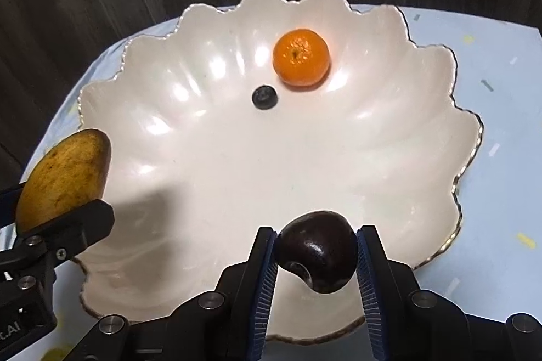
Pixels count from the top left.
- Suppose a person claims the small mandarin near (303, 60) is closer to the lens than the dark cherry near (317, 246). Is that person wrong or right?
Options: wrong | right
- wrong
- If a depth image from this camera shows near things brighter, would the dark cherry near (317, 246) appear brighter than the small mandarin near (303, 60)?
Options: no | yes
- yes
- Along a one-metre shelf, which could you line up more of, end to end: the small mandarin near (303, 60) or the dark cherry near (317, 246)?
Options: the dark cherry | the small mandarin
- the dark cherry
- If a crop mistakenly cut the part of the white scalloped bowl near (379, 144) out of the photo, which half was kept, right or left?
Options: right | left
- left
